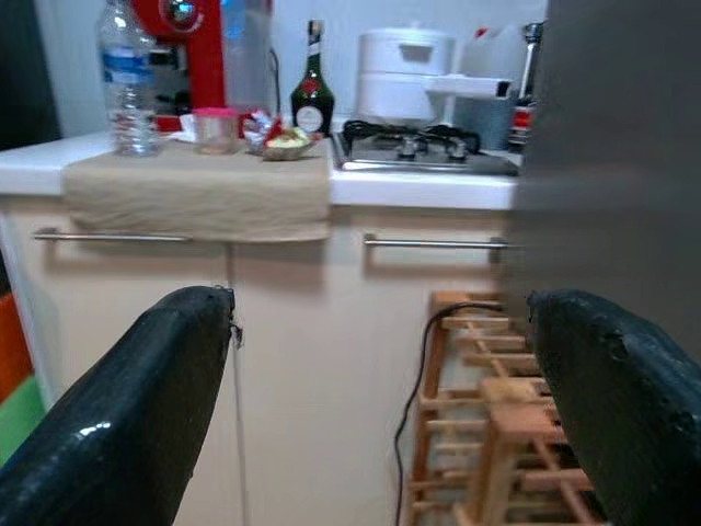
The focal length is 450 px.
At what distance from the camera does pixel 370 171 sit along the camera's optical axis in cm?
60.9

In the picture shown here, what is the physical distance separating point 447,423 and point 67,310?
589mm

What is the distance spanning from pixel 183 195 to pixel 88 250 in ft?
0.55

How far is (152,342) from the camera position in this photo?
69mm

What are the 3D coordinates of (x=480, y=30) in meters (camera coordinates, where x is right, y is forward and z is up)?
(0.301, 1.023, 0.526)

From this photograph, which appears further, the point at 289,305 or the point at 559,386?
the point at 289,305

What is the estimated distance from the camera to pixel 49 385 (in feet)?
2.22

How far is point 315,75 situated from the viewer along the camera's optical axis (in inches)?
37.56

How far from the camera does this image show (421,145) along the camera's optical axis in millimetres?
727

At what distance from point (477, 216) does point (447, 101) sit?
37.0cm

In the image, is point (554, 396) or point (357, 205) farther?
point (357, 205)

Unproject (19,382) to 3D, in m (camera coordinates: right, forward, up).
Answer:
(-0.486, 0.651, -0.184)

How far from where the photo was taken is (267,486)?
789mm

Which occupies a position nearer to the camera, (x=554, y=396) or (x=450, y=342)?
(x=554, y=396)

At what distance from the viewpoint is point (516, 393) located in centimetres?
44.0

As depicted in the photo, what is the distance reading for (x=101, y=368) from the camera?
0.06 metres

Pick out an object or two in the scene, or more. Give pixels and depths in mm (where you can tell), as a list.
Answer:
- black cable [418, 380]
- white table [427, 186]: 579 mm
- gas hob [421, 149]: 697 mm

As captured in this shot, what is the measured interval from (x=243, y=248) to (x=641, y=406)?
0.57m
